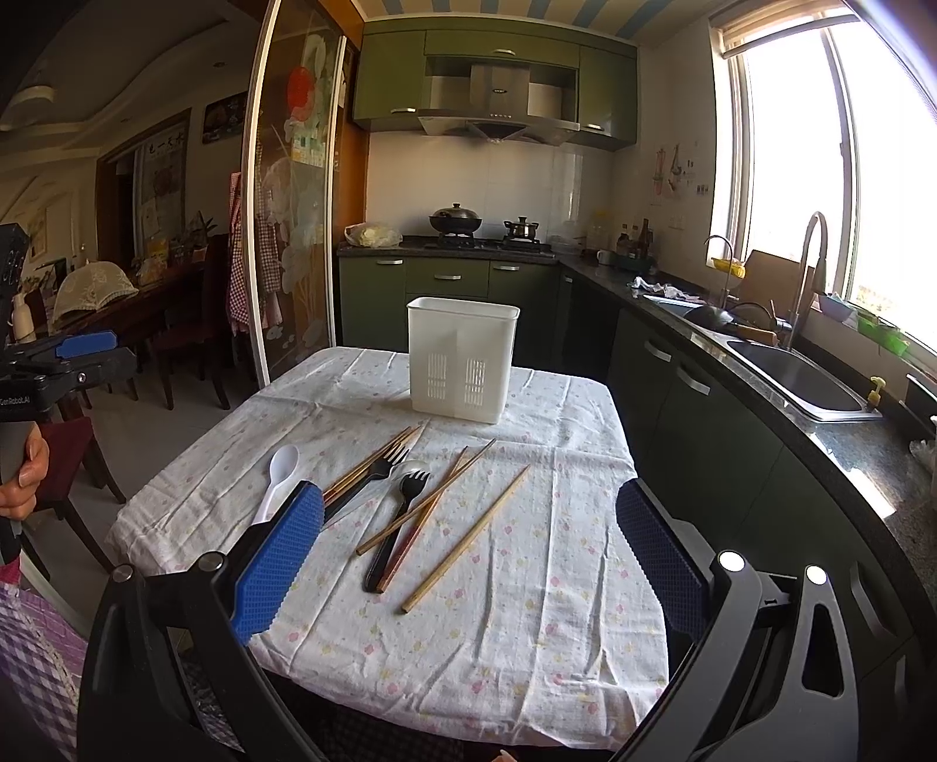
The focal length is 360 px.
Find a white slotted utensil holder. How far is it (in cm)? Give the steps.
Pixel: (463, 358)
Opposite edges: (408, 352), (511, 366)
Apparent span = √((511 - 408)² + (366 - 352)²) = 104 px
Actual span ≈ 14.0 cm
Depth = focal length · actual span / apparent span = 360 · 14.0 / 104 = 48.5 cm
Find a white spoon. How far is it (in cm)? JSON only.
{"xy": [279, 478], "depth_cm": 36.9}
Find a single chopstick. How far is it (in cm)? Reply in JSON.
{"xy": [469, 540], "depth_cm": 31.6}
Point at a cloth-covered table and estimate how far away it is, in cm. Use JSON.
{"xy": [527, 633], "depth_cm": 23.4}
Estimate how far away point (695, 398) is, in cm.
67.5
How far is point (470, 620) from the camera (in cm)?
24.5
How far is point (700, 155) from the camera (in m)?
1.192
